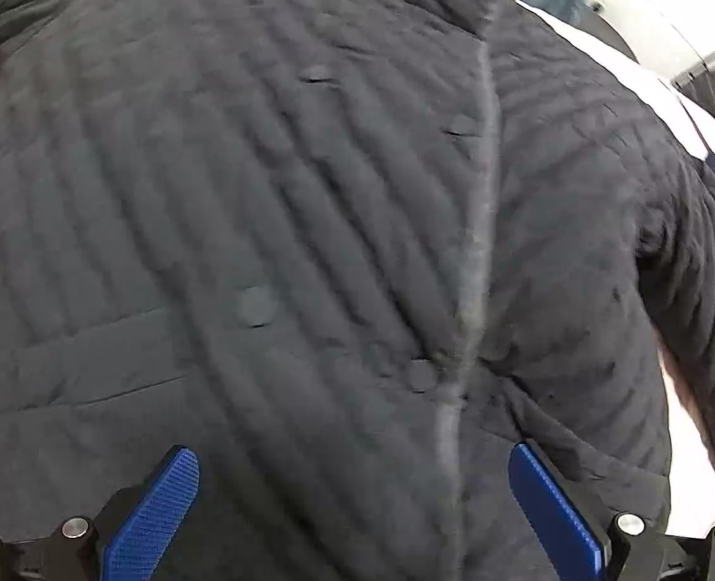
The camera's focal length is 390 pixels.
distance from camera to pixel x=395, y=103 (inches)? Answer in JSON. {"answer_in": 6.5}
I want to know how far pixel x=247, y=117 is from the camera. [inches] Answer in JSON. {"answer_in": 6.0}
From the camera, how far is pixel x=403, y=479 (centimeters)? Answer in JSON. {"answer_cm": 13.4}
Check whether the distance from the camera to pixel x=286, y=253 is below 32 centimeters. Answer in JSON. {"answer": true}
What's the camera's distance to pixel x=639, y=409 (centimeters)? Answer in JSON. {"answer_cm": 14.6}
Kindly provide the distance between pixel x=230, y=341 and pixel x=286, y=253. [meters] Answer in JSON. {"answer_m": 0.038}
